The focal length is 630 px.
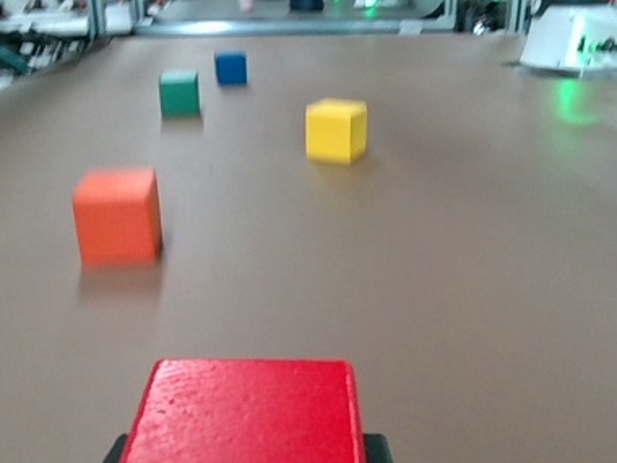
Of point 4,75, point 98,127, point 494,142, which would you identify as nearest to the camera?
point 494,142

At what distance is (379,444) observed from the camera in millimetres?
152

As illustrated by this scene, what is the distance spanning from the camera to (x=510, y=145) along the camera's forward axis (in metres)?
0.693

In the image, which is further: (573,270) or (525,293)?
(573,270)

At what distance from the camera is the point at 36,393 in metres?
0.291

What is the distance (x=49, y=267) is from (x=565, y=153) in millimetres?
518

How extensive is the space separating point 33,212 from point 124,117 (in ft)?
1.165

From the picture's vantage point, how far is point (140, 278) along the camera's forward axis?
401 mm

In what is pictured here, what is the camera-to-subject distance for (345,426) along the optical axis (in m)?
0.128

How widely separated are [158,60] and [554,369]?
1.218m

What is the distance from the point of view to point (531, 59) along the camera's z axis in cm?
116.1

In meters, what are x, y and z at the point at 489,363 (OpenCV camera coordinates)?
(0.090, 0.066, 0.316)

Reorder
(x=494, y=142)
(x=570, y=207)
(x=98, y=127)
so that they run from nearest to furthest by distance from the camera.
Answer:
(x=570, y=207) < (x=494, y=142) < (x=98, y=127)

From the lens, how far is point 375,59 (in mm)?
1350

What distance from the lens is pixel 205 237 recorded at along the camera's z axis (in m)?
0.460

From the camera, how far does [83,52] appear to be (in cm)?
149.9

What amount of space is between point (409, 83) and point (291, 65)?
0.968 feet

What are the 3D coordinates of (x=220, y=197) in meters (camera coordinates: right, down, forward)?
(-0.077, -0.030, 0.544)

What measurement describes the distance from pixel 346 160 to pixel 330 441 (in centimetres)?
52.1

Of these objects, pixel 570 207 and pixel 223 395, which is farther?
pixel 570 207

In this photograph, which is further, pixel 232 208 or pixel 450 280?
pixel 232 208

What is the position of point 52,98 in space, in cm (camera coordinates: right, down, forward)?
(-40.0, -20.8, 96.9)

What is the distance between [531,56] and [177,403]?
3.863ft
